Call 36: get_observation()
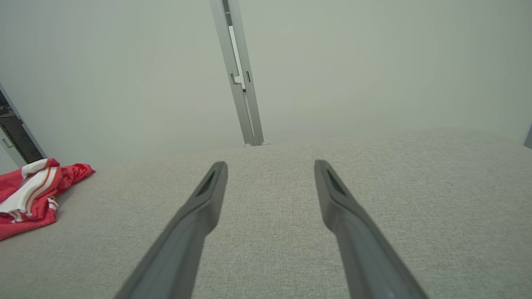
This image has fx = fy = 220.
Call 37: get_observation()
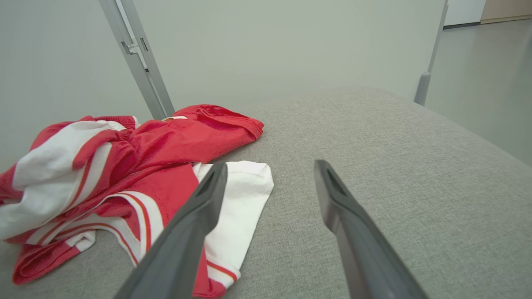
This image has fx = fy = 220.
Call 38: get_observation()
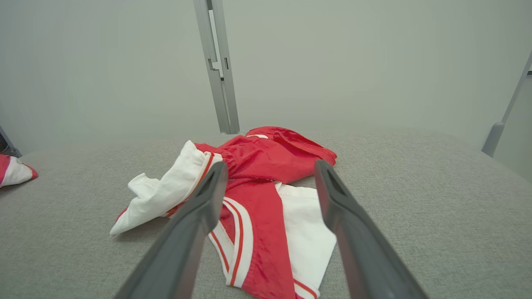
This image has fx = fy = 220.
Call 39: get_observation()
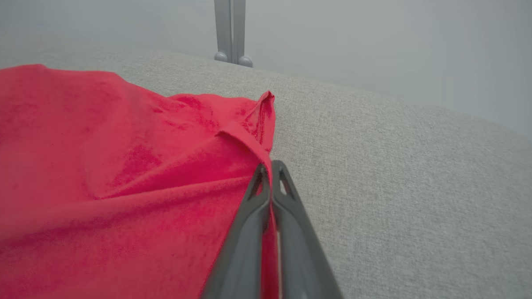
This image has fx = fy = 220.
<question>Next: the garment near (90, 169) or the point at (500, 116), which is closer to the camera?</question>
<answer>The garment near (90, 169).</answer>
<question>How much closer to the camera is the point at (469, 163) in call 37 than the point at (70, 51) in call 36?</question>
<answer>19.7 inches.</answer>
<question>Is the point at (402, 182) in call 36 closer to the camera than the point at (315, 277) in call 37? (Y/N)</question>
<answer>N.</answer>
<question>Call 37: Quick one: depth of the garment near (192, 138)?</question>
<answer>10.6 inches.</answer>
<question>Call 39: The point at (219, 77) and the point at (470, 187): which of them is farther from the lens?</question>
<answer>The point at (219, 77).</answer>
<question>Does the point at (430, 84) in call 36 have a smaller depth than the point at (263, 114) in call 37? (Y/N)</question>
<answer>N.</answer>
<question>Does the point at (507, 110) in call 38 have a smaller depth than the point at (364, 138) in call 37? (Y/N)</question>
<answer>N.</answer>
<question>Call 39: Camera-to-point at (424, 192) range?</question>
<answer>7.3 inches.</answer>
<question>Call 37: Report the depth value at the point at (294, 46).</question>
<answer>27.1 inches.</answer>
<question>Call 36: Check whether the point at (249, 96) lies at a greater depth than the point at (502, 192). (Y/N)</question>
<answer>Y.</answer>
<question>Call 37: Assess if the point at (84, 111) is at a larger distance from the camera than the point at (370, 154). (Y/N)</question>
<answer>Y.</answer>
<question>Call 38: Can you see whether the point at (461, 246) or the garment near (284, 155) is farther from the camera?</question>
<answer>The garment near (284, 155).</answer>
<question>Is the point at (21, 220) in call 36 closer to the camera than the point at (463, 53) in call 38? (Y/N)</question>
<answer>Y.</answer>
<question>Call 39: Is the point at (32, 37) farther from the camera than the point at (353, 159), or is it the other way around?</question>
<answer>The point at (32, 37).</answer>
